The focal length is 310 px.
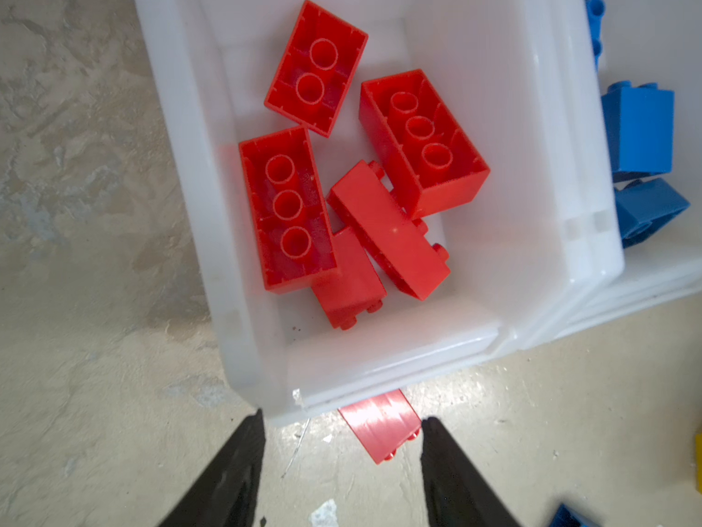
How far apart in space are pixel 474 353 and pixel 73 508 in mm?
212

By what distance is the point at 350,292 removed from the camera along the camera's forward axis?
155mm

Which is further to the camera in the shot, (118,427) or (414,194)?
(118,427)

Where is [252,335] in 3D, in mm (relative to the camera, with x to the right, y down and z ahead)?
(-28, 19, 89)

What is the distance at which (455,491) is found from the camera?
0.227 feet

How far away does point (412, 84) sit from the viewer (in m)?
0.147

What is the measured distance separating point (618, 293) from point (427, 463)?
0.124m

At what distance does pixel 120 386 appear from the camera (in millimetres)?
157

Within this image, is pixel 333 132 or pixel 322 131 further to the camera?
pixel 333 132

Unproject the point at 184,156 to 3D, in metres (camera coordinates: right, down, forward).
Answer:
(-0.046, -0.027, 0.084)

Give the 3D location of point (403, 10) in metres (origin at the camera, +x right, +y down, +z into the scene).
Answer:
(0.027, -0.121, 0.158)

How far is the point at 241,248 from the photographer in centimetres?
9.5

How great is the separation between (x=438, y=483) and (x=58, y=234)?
0.624 feet

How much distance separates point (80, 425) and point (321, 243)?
150 mm

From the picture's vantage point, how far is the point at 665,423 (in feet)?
0.696

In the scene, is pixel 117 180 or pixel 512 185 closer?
pixel 512 185

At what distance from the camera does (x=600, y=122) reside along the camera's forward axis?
102mm

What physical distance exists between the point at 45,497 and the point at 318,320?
6.22 inches

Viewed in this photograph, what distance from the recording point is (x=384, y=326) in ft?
0.515

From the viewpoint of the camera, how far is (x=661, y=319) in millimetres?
208

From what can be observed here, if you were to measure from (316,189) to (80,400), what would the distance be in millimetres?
154

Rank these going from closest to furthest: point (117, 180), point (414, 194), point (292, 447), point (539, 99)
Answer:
1. point (539, 99)
2. point (414, 194)
3. point (117, 180)
4. point (292, 447)

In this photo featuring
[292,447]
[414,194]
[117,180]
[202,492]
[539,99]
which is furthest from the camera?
[292,447]
